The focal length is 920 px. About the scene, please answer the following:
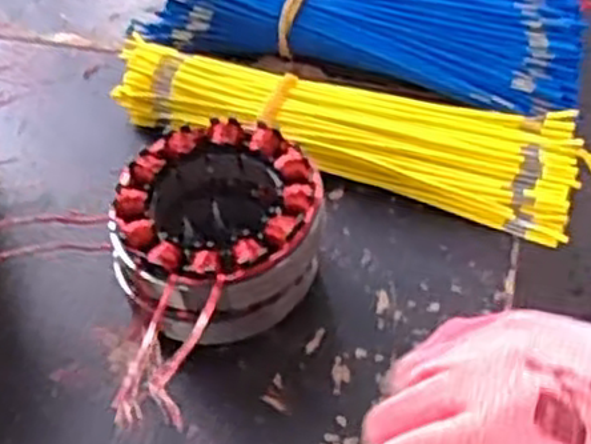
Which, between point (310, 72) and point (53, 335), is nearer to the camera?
point (53, 335)

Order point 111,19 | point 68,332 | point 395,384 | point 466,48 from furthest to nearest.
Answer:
point 111,19 > point 466,48 > point 68,332 > point 395,384

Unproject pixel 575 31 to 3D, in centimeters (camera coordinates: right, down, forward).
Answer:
(14.6, -9.9, 48.4)

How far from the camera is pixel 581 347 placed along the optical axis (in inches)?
10.89

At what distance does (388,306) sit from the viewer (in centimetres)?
41.4

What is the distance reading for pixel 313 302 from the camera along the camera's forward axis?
1.371 ft

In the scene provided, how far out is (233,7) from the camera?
0.514 m

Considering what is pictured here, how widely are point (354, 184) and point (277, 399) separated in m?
0.124

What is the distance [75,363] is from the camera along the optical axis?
0.410m

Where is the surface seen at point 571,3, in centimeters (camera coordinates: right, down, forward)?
(14.8, -11.7, 49.8)

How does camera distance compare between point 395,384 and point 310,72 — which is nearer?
point 395,384

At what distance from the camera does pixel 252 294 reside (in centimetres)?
36.9

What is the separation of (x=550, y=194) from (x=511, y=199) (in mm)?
18

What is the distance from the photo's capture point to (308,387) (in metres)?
0.391

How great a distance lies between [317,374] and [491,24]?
0.218 metres

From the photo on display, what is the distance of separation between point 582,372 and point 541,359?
0.042 feet

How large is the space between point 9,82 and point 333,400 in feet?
0.911

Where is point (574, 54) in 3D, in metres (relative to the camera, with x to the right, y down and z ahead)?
(0.145, -0.087, 0.481)

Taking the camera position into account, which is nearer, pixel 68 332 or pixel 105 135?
pixel 68 332

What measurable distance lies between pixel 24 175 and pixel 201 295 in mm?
176

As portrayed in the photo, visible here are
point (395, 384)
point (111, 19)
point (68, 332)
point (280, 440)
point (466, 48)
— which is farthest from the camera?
point (111, 19)

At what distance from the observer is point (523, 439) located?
24.6 centimetres

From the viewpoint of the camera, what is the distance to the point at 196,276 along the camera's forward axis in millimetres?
359
